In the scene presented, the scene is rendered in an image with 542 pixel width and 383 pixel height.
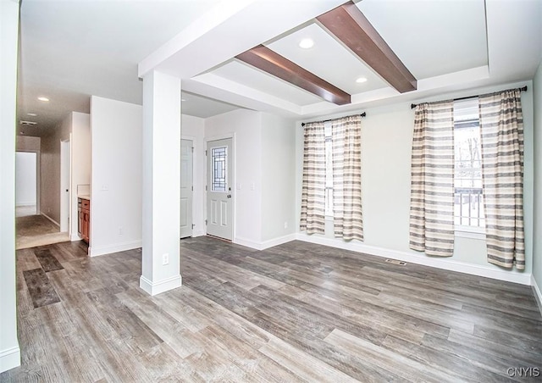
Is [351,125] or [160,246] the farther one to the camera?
[351,125]

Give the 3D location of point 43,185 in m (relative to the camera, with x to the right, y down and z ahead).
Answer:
(-7.19, -0.17, 8.52)

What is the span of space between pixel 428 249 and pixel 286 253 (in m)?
2.13

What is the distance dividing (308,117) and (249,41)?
3.02 m

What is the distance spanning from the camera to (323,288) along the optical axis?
3.16 m

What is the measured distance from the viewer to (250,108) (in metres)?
4.64

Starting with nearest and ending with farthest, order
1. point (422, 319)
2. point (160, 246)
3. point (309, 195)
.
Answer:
point (422, 319) → point (160, 246) → point (309, 195)

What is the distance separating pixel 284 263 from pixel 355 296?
1341mm

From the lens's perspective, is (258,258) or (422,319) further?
(258,258)

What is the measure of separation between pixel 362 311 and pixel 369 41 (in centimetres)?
250

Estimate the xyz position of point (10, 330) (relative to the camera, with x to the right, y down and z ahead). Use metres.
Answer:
(-1.71, 0.91, 1.77)

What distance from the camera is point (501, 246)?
10.9ft

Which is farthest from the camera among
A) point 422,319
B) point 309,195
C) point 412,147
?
point 309,195

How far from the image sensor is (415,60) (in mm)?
3070

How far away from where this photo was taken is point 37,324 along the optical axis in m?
2.35

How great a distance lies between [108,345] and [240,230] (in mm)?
3210

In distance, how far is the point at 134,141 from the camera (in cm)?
485

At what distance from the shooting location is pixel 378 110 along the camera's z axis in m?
4.39

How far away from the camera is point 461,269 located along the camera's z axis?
370 cm

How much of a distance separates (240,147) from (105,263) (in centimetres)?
289

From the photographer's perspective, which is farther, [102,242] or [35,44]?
[102,242]

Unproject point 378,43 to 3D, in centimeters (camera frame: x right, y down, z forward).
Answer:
(100, -138, 251)

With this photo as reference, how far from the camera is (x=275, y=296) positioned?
2924 millimetres
